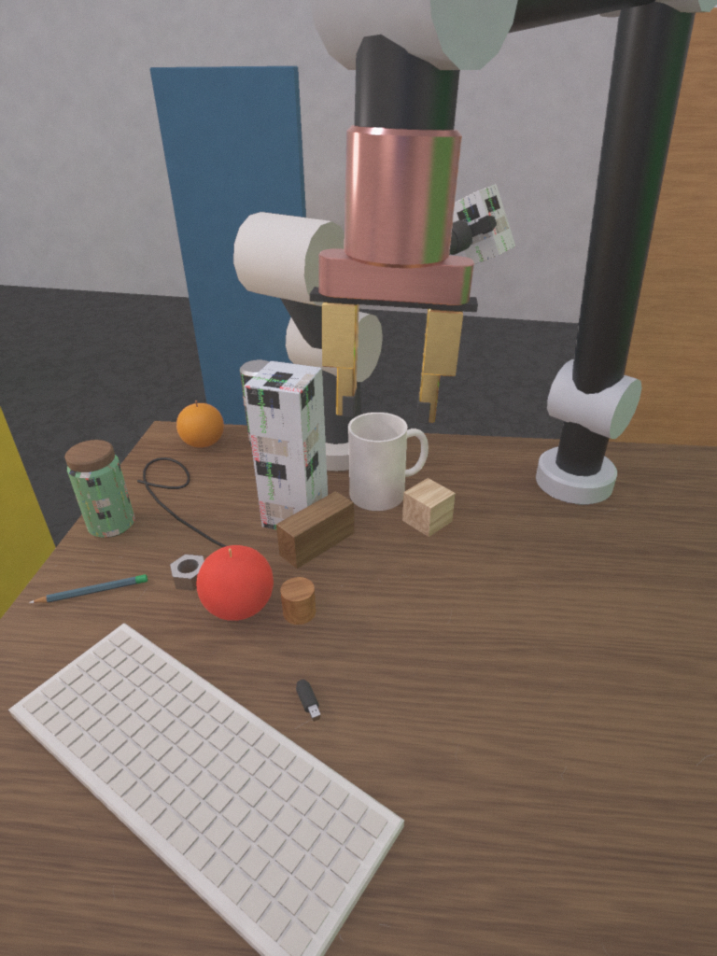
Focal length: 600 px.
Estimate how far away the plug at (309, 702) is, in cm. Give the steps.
Actual size ≈ 4.2 cm
Endpoints: (299, 680), (317, 719)
Size in the image = √((317 - 299)² + (719 - 680)²) = 43 px
Depth = focal length × actual size / size in the image = 600 × 4.2 / 43 = 58.6 cm
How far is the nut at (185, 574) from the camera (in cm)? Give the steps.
Actual size ≈ 4.2 cm
Endpoints: (184, 589), (188, 555)
Size in the image = √((188 - 184)² + (589 - 555)²) = 34 px
Depth = focal length × actual size / size in the image = 600 × 4.2 / 34 = 74.1 cm
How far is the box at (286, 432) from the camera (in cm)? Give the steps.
Actual size ≈ 19.1 cm
Endpoints: (281, 362), (292, 514)
Size in the image = √((292 - 281)² + (514 - 362)²) = 152 px
Depth = focal length × actual size / size in the image = 600 × 19.1 / 152 = 75.4 cm
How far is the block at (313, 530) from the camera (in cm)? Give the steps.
Actual size ≈ 10.6 cm
Endpoints: (279, 550), (353, 509)
Size in the image = √((353 - 279)² + (550 - 509)²) = 85 px
Depth = focal length × actual size / size in the image = 600 × 10.6 / 85 = 74.8 cm
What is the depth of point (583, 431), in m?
0.80
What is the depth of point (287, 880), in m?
0.45
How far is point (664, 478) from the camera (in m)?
0.89
